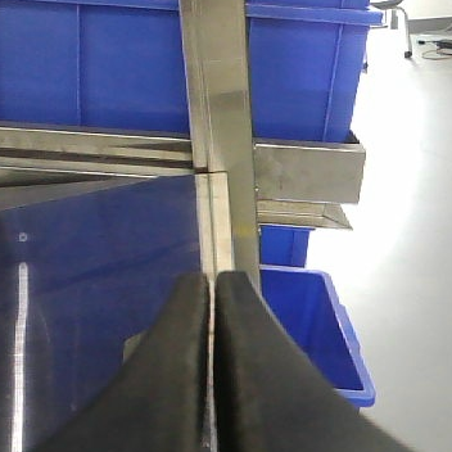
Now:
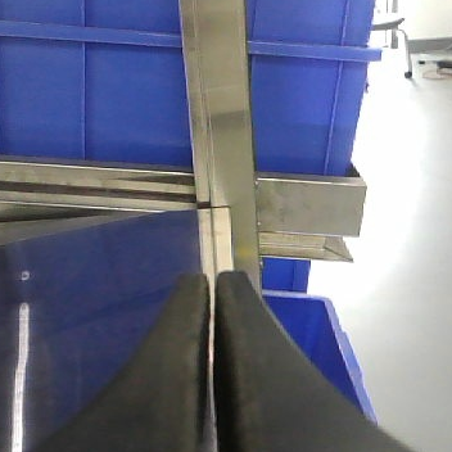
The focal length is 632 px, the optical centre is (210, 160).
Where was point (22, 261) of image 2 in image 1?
[17, 224]
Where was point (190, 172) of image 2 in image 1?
[187, 138]
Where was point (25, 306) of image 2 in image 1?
[22, 265]
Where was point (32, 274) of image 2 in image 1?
[29, 235]
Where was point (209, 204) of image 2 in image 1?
[207, 170]
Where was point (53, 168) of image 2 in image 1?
[48, 134]
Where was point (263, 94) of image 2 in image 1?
[262, 59]
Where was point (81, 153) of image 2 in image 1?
[77, 118]
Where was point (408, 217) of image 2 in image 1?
[407, 196]
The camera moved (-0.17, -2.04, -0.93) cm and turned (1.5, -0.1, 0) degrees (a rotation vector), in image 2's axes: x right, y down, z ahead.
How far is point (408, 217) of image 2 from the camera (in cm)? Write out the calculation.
Same point in image 1: (407, 196)
Lens distortion: small
Corrected for the turn = (407, 196) rotated by (-1.5, 0.1, 0) degrees = (409, 213)
Parallax in y = 213 - 217 = -4 px, too small to triangulate
Estimated depth ≈ 249.5 cm
